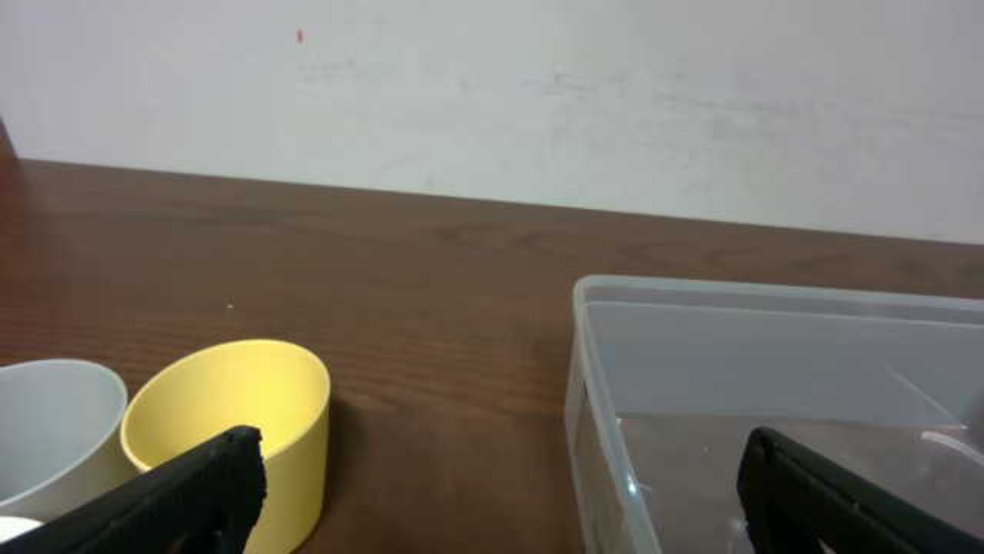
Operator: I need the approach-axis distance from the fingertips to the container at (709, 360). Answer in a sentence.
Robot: In the gripper's forward direction, the gap from the tips to the container at (709, 360) measures 186 mm.
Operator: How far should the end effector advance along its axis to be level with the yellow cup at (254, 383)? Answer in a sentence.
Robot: Along the gripper's pointing direction, the yellow cup at (254, 383) lies ahead of the fingertips by 121 mm.
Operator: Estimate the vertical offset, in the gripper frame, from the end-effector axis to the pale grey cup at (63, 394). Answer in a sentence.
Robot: The TCP, moving up or down in the tool frame to center on the pale grey cup at (63, 394), needs to go 69 mm down.
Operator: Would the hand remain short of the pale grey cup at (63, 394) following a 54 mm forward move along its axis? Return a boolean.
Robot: True
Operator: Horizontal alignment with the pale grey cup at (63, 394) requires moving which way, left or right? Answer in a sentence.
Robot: The pale grey cup at (63, 394) lies to the gripper's left.
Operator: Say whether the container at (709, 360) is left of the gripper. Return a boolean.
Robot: False
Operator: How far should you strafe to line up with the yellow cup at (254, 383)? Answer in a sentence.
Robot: The side offset from the fingertips to the yellow cup at (254, 383) works out to 116 mm left.
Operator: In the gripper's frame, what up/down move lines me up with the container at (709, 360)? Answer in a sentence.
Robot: For the arm to point straight at the container at (709, 360), its up/down shift in the gripper's own frame is 111 mm down.
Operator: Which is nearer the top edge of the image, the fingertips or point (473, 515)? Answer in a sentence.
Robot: The fingertips are nearer the top of the image than point (473, 515).
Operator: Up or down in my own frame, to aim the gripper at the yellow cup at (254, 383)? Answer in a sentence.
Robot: To aim directly at the yellow cup at (254, 383), the end effector must shift, in its own frame, down.
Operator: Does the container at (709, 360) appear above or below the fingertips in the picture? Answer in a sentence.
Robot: In the picture, the container at (709, 360) is above the fingertips.
